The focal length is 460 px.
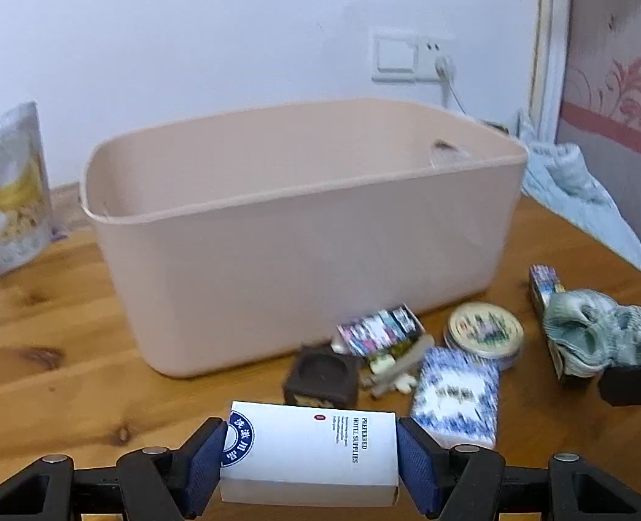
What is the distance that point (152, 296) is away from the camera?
0.227m

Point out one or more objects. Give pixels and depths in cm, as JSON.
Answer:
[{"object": "white box", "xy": [312, 448], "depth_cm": 13.6}, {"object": "snack pouch", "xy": [5, 187], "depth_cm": 37.4}, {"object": "round tin", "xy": [483, 330], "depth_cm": 28.4}, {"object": "pink tub", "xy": [306, 223], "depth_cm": 23.2}]

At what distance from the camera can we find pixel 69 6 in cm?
48.7

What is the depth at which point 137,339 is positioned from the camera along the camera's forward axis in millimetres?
255

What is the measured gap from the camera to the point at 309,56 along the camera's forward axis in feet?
2.204

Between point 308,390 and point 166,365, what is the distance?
0.099m

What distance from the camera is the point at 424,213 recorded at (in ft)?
0.858

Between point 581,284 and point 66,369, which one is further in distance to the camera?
point 581,284

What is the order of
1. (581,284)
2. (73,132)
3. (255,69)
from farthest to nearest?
1. (255,69)
2. (73,132)
3. (581,284)

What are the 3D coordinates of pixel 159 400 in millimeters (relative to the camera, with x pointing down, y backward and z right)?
(84, -259, -99)

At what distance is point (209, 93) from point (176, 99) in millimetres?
50

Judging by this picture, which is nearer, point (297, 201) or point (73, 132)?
point (297, 201)

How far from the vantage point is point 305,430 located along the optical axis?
0.461 feet

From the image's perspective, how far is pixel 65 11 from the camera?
48.8 centimetres

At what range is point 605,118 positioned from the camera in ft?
2.437

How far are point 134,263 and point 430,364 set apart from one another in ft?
0.568

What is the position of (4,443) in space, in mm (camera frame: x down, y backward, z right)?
(108, -221, -200)

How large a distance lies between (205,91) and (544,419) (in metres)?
0.605
